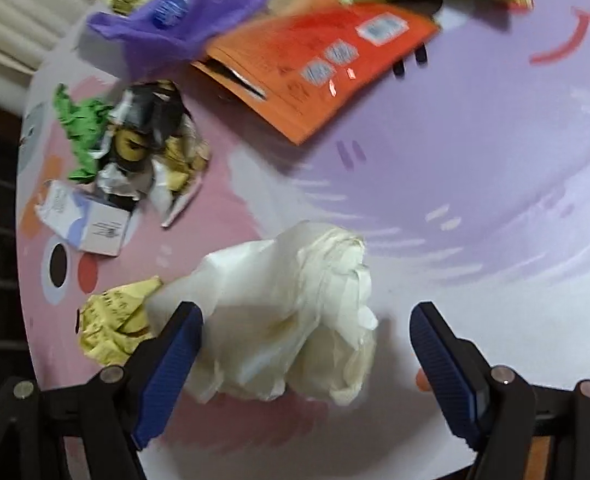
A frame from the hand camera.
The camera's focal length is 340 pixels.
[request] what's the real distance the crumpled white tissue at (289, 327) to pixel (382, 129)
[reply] 109mm.
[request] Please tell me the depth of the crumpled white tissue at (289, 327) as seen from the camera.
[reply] 109mm.
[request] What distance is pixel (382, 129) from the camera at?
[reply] 160mm.
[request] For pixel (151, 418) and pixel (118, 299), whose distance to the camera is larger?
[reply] Pixel (118, 299).
